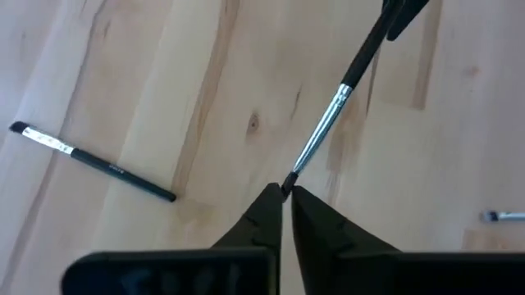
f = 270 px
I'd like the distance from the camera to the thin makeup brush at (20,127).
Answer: ~19.6 centimeters
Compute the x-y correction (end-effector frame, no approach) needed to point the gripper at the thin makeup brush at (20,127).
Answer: 19.2 centimeters to the left, then 0.4 centimeters up
